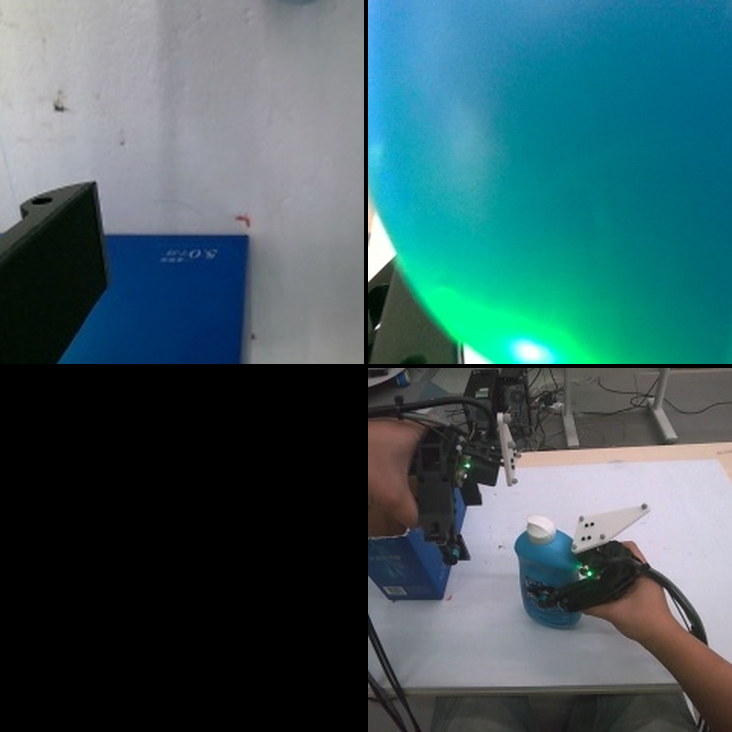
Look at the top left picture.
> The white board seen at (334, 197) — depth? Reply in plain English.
I'd say 27.9 centimetres.
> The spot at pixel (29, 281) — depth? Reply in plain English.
I'd say 7.8 centimetres.
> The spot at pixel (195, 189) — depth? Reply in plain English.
I'd say 29.4 centimetres.
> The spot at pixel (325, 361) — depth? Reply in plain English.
I'd say 32.1 centimetres.
